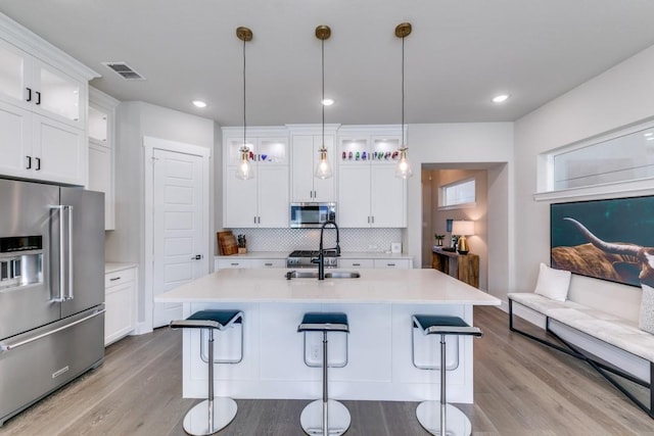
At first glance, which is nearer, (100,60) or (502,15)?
(502,15)

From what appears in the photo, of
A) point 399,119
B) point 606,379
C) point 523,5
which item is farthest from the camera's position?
point 399,119

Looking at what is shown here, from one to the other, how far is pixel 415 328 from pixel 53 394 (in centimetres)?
298

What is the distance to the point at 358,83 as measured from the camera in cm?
306

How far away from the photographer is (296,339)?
2.26m

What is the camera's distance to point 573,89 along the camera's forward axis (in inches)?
126

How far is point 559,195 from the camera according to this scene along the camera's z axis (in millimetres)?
3416

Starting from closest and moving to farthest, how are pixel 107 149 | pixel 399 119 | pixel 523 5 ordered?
pixel 523 5
pixel 107 149
pixel 399 119

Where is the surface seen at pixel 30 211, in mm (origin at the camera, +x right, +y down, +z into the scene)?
(-2229, -46, 2094)

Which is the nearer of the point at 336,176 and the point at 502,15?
the point at 502,15

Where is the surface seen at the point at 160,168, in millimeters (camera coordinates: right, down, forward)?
(-2176, -643, 3654)

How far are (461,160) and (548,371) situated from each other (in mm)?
2914

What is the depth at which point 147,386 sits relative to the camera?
2.40m

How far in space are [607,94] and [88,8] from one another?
4641 mm

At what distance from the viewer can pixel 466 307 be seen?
2133mm

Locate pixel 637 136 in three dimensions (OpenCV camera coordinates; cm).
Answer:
(299, -79, 269)

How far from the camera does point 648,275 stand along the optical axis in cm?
247

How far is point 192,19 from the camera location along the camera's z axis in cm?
211

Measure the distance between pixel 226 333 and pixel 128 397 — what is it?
0.94 meters

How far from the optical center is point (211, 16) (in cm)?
208

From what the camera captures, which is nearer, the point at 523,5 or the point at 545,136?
the point at 523,5

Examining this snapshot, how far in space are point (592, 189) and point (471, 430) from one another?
2.79m

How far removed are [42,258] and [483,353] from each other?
412 cm
